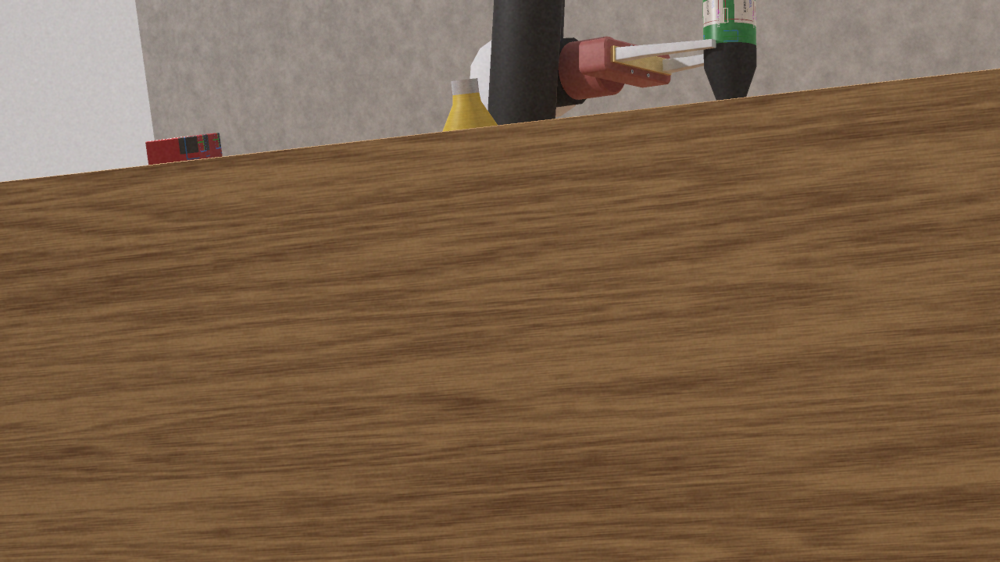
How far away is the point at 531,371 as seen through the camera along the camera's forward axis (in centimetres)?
130.4

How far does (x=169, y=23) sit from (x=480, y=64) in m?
5.13

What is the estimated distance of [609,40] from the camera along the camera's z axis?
2.00 metres

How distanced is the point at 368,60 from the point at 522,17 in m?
4.26

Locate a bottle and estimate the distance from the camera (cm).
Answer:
(730, 46), 194.3 cm

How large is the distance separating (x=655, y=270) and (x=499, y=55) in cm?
83.1

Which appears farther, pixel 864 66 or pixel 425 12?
pixel 425 12

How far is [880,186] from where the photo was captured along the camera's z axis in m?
1.23

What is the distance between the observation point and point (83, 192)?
1368 mm

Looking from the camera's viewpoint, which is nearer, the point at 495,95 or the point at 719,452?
the point at 719,452

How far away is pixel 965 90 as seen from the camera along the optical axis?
1205mm

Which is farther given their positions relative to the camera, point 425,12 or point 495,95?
point 425,12

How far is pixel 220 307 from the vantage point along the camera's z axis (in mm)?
1354

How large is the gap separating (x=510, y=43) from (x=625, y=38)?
3.42 metres

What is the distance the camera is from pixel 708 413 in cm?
127.7

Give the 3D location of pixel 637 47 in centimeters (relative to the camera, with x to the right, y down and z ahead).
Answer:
(15.8, -26.9, 198.6)

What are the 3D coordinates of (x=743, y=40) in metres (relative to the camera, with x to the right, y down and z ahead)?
(0.274, -0.272, 1.945)

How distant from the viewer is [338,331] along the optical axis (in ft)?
4.38
